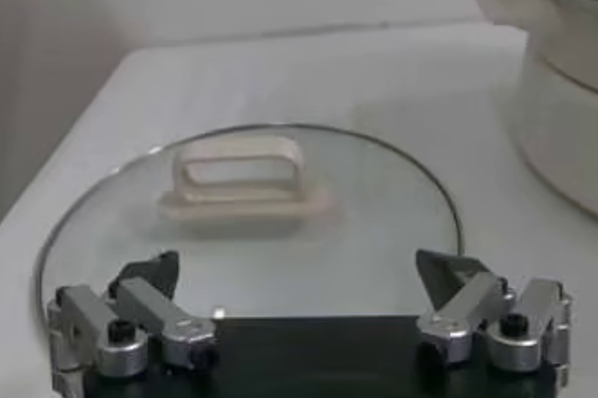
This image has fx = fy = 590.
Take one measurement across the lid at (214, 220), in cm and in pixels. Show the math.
True size ≈ 28.8 cm
Endpoints: (62, 220), (458, 220)
Size in the image = 458 − 62 = 396 px
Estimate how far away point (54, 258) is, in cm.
41.1
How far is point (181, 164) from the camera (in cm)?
38.8
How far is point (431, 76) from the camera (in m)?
0.592
